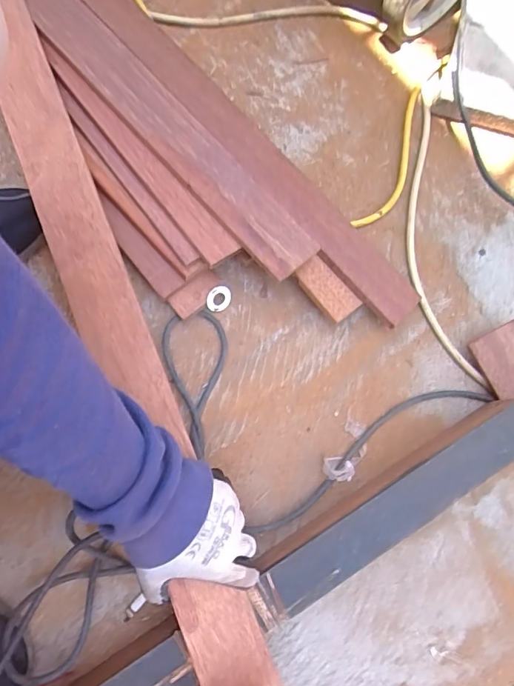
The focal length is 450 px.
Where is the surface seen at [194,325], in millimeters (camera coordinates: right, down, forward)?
(-75, -21, 532)

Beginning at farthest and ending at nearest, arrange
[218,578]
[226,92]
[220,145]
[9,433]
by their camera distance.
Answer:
[226,92]
[220,145]
[218,578]
[9,433]

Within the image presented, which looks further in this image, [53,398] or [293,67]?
[293,67]

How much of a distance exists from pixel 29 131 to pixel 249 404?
1.257 ft

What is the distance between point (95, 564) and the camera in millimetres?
462

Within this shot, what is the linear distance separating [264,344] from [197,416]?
11.5 cm

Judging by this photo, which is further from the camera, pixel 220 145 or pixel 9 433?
pixel 220 145

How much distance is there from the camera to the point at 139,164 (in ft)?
1.65

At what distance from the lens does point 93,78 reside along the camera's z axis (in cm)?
51.1

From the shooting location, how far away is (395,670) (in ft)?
1.52

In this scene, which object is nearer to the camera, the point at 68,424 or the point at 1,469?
the point at 68,424

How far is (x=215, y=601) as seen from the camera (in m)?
0.40

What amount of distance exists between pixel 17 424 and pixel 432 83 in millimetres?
651

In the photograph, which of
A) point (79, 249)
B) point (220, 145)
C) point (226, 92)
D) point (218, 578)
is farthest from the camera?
point (226, 92)

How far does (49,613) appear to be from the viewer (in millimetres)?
461

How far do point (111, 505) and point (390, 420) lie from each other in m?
0.32

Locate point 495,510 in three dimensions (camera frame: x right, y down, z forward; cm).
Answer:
(26.8, 18.8, 50.1)

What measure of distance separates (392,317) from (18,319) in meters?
0.39

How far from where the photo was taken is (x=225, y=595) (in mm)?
403

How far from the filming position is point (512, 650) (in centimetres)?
47.1

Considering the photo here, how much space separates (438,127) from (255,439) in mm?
480

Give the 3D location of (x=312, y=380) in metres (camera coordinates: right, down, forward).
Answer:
(0.066, 0.044, 0.523)

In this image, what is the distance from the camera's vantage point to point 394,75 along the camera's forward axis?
0.61m
